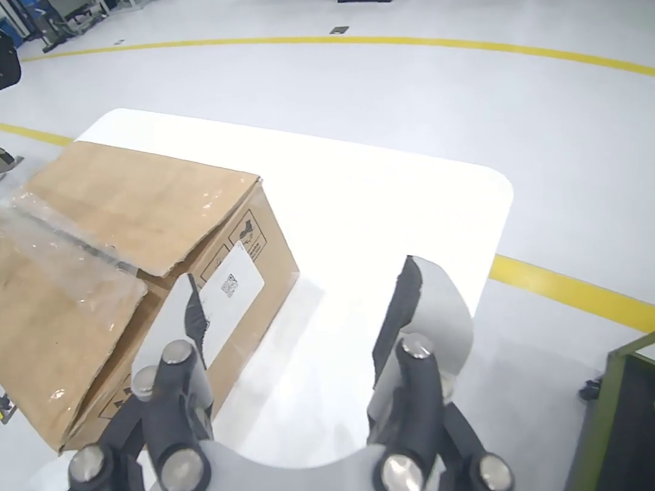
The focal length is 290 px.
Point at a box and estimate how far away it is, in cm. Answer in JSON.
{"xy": [103, 208], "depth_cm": 28.2}
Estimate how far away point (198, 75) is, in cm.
212.4
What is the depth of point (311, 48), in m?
1.946
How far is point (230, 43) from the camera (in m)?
2.289
